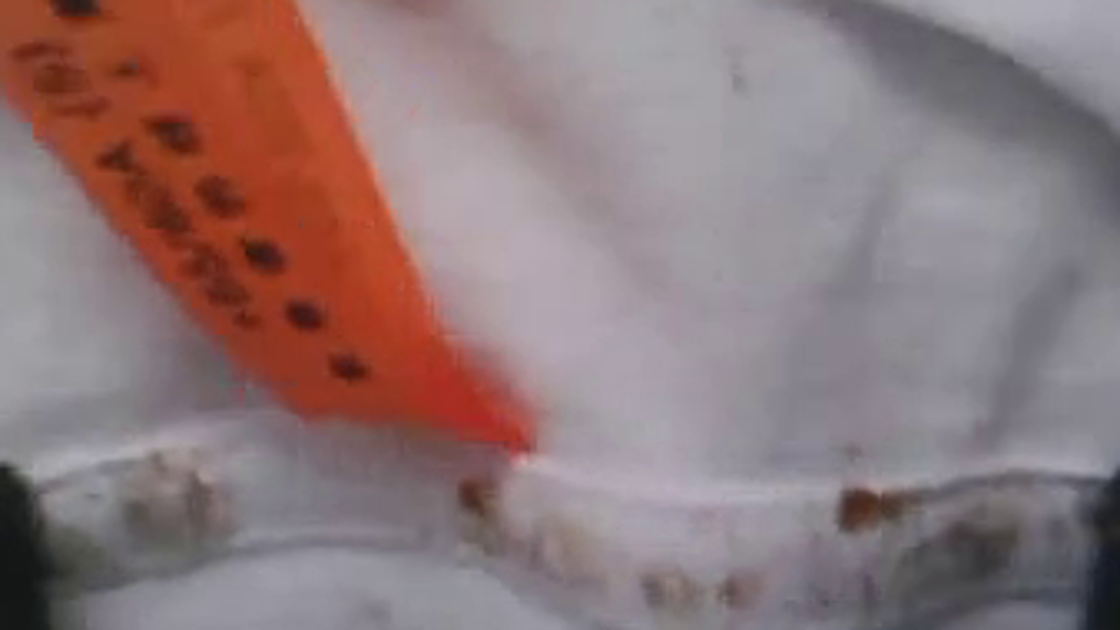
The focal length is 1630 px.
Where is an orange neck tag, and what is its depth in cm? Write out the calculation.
Position in the image: (180, 114)
Opposite edges: (113, 219), (327, 63)
Span in the image = sqrt((327 - 113)^2 + (219 - 63)^2) = 265 px
Real span ≈ 1.6 cm
Distance = focal length * real span / span in the image = 1630 * 1.6 / 265 = 9.8 cm
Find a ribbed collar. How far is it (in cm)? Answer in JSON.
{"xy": [598, 581], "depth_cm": 11.6}
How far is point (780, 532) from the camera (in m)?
0.115
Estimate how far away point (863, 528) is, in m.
0.116
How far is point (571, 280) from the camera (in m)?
0.111
